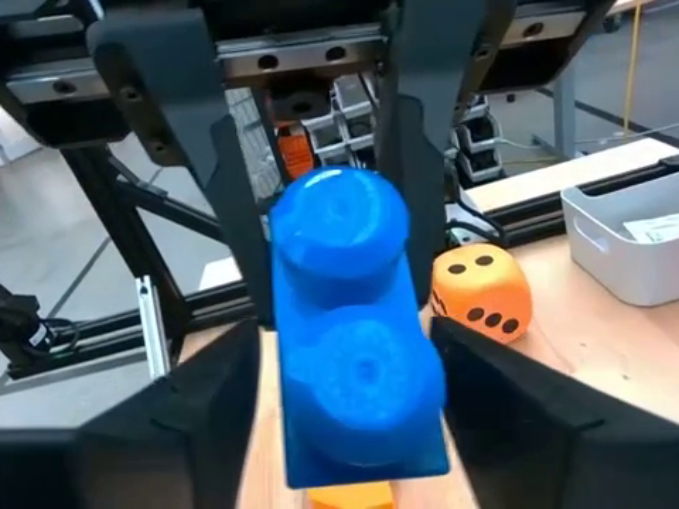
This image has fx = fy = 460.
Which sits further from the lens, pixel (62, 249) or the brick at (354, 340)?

Probably pixel (62, 249).

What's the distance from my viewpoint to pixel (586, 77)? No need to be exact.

Roughly 340 cm from the viewpoint.

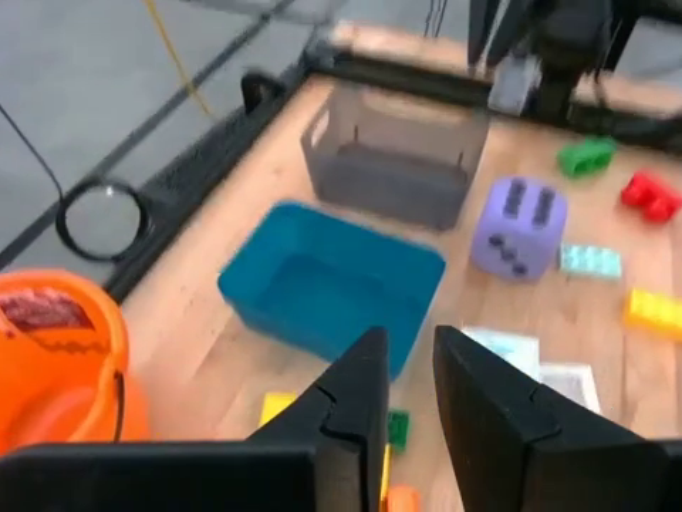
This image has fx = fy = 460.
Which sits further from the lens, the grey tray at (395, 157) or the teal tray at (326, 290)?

Probably the grey tray.

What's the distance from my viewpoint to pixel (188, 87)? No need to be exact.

Roughly 221 cm from the viewpoint.

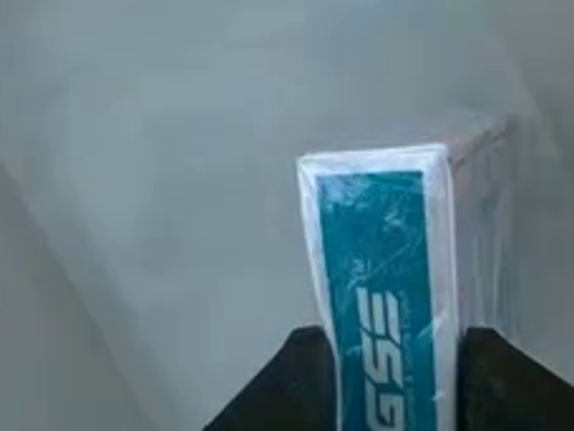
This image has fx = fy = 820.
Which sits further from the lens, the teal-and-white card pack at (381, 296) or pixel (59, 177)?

Probably pixel (59, 177).

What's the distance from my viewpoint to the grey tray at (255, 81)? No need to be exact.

Roughly 19 cm from the viewpoint.

